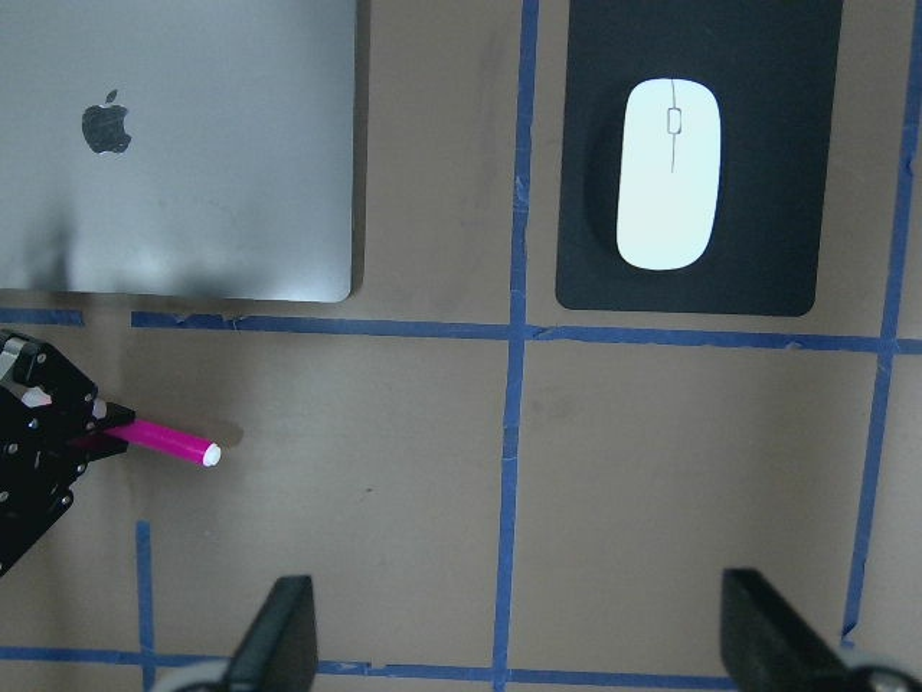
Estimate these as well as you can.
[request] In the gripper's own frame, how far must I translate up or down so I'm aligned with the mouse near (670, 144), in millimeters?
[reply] 155 millimeters up
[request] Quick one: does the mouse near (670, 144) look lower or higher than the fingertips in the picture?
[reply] higher
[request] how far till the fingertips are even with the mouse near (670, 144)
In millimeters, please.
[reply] 248 millimeters
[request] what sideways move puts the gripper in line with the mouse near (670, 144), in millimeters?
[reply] 109 millimeters right
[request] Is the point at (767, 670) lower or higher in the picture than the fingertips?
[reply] lower
